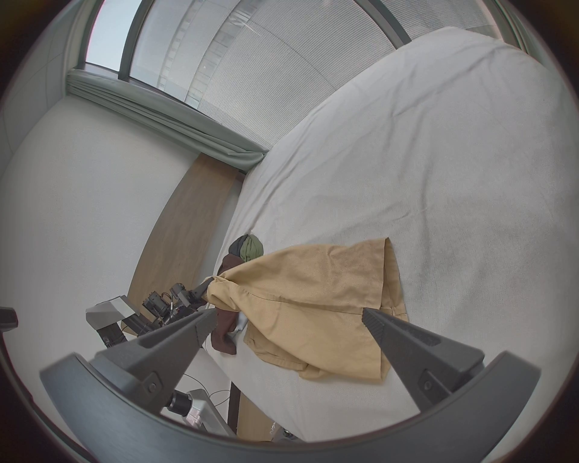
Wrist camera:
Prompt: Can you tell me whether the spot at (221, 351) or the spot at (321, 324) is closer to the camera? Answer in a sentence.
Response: When the spot at (221, 351) and the spot at (321, 324) are compared by distance to the camera, the closer is the spot at (321, 324).

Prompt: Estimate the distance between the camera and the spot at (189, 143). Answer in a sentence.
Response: The scene depth at the spot at (189, 143) is 1.046 meters.

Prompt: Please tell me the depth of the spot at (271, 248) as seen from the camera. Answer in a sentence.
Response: Along the camera's viewing axis, the spot at (271, 248) is 0.534 meters out.

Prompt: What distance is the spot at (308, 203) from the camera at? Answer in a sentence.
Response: The picture puts the spot at (308, 203) at a depth of 0.469 meters.

